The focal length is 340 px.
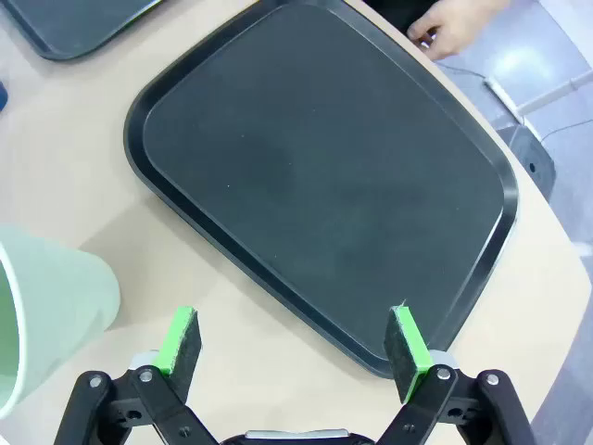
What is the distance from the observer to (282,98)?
0.274m

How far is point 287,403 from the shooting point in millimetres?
252

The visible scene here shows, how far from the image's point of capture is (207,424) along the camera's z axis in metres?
0.237

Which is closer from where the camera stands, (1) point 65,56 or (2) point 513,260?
(1) point 65,56

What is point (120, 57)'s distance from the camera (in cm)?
25.0

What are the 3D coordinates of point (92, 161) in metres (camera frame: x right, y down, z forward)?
(-0.171, -0.058, 0.238)

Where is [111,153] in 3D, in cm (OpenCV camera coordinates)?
(-15.4, -6.4, 24.2)

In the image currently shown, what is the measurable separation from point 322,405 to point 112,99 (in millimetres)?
321

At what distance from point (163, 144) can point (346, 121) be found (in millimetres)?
158

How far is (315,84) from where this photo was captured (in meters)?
0.282

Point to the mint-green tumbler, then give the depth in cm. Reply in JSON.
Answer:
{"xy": [46, 314], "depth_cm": 10.2}

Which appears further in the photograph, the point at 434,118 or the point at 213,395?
the point at 434,118

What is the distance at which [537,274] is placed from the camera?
1.069 feet

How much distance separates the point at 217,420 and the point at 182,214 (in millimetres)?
168

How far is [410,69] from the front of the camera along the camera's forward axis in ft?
1.004

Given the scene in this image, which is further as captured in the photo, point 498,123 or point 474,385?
point 498,123

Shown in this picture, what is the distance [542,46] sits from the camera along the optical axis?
1708 mm

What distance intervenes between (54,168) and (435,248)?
1.140 feet
